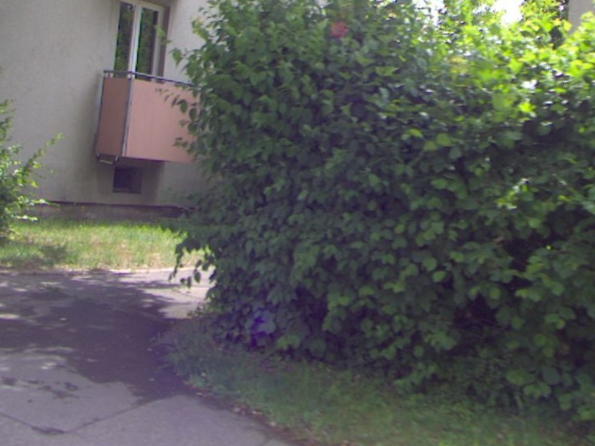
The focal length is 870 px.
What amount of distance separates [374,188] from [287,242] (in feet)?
2.25

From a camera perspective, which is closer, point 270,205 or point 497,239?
point 497,239

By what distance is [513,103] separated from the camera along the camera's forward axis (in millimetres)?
4837

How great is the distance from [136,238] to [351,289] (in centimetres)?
624

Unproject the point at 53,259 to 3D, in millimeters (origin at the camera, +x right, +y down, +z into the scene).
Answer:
(-2493, 353, 8918)

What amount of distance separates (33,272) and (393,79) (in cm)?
435

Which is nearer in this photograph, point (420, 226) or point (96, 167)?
point (420, 226)

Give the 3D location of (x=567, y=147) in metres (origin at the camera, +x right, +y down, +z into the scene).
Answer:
(1.63, -0.44, 5.28)

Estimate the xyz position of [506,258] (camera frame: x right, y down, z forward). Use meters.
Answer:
(1.20, 0.20, 5.06)

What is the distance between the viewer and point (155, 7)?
13.8 meters

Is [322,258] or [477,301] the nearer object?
[477,301]

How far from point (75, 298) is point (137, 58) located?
7.32 metres

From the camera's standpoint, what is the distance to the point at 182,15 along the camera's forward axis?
556 inches

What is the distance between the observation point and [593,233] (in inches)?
209

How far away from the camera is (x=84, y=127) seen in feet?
42.3

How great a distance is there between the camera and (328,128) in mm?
5345

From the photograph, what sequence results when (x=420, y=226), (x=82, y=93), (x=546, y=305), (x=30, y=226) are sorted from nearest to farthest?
1. (x=546, y=305)
2. (x=420, y=226)
3. (x=30, y=226)
4. (x=82, y=93)

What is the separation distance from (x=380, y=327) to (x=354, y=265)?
440 millimetres

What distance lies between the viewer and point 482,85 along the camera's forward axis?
5.38m

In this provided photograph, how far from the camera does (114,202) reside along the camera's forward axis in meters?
13.5

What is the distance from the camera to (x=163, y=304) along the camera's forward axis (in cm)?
723

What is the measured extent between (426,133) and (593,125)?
0.97m

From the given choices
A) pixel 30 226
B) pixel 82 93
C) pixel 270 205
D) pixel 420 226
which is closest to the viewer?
pixel 420 226
